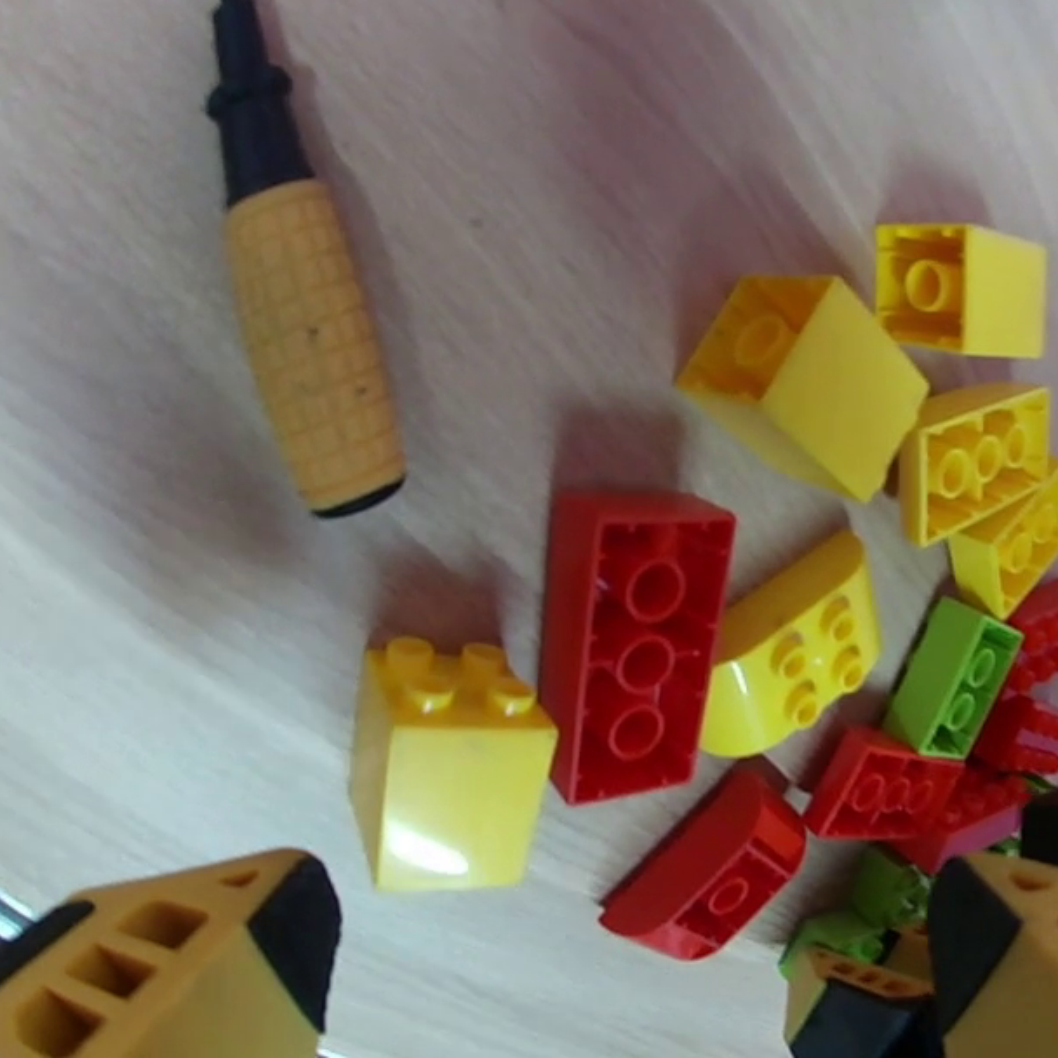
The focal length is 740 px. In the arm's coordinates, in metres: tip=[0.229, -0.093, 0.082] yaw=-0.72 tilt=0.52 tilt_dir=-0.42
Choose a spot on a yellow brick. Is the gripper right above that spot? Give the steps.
Yellow brick: at (455, 736)
Spot straight below the gripper: (518, 741)
Gap right in the image ≈ -0.011 m
Gap up in the image ≈ 0.004 m
Image right, in the arm's axes = (cos(yaw), sin(yaw)) = (cos(-0.72), sin(-0.72)) = (0.752, -0.659)
Image up, in the arm's axes = (-sin(yaw), cos(yaw)) = (0.659, 0.752)
Move = gap right · image right + gap up · image up = -0.011 · (0.752, -0.659) + 0.004 · (0.659, 0.752) = (-0.006, 0.010) m
Target = tip + move = (0.229, -0.093) + (-0.006, 0.010) = (0.223, -0.083) m
Length of the move = √((-0.006)² + 0.010²) = 0.012 m
Lined up (within 0.02 m)? 0.012 < 0.02, so yes
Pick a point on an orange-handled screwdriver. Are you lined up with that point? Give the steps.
Orange-handled screwdriver: at (305, 314)
Spot straight below the gripper: (518, 741)
Gap right in the image ≈ -0.028 m
Gap up in the image ≈ 0.075 m
Image right, in the arm's axes = (cos(yaw), sin(yaw)) = (cos(-0.72), sin(-0.72)) = (0.752, -0.659)
Image up, in the arm's axes = (-sin(yaw), cos(yaw)) = (0.659, 0.752)
Move = gap right · image right + gap up · image up = -0.028 · (0.752, -0.659) + 0.075 · (0.659, 0.752) = (0.028, 0.075) m
Target = tip + move = (0.229, -0.093) + (0.028, 0.075) = (0.257, -0.018) m
Length of the move = √(0.028² + 0.075²) = 0.080 m
Lined up (within 0.02 m)? 0.080 ≥ 0.02, so no
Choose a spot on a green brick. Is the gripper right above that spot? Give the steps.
Green brick: at (961, 658)
Spot straight below the gripper: (518, 741)
Gap right in the image ≈ 0.144 m
Gap up in the image ≈ -0.024 m, after correcting for the viewing angle (in raw pixels, the point is above the landing spot)
Image right, in the arm's axes = (cos(yaw), sin(yaw)) = (cos(-0.72), sin(-0.72)) = (0.752, -0.659)
Image up, in the arm's axes = (-sin(yaw), cos(yaw)) = (0.659, 0.752)
Move = gap right · image right + gap up · image up = 0.144 · (0.752, -0.659) + (-0.024) · (0.659, 0.752) = (0.092, -0.113) m
Target = tip + move = (0.229, -0.093) + (0.092, -0.113) = (0.321, -0.206) m
Length of the move = √(0.092² + (-0.113)²) = 0.146 m
Lined up (within 0.02 m)? 0.146 ≥ 0.02, so no
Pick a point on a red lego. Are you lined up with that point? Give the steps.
Red lego: at (637, 559)
Spot straight below the gripper: (518, 741)
Gap right in the image ≈ 0.029 m
Gap up in the image ≈ 0.027 m
Image right, in the arm's axes = (cos(yaw), sin(yaw)) = (cos(-0.72), sin(-0.72)) = (0.752, -0.659)
Image up, in the arm's axes = (-sin(yaw), cos(yaw)) = (0.659, 0.752)
Move = gap right · image right + gap up · image up = 0.029 · (0.752, -0.659) + 0.027 · (0.659, 0.752) = (0.040, 0.001) m
Target = tip + move = (0.229, -0.093) + (0.040, 0.001) = (0.269, -0.092) m
Length of the move = √(0.040² + 0.001²) = 0.040 m
Lined up (within 0.02 m)? 0.040 ≥ 0.02, so no
